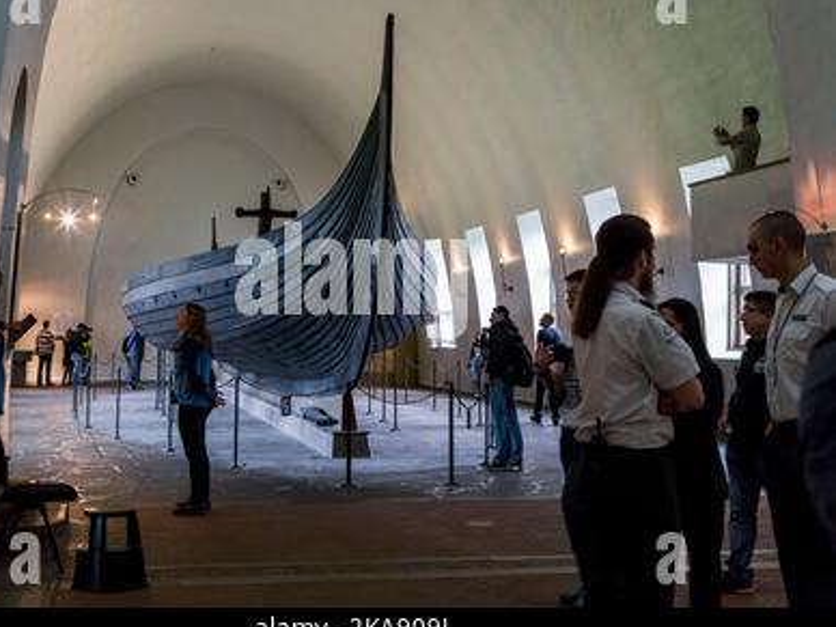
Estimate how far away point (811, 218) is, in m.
7.953
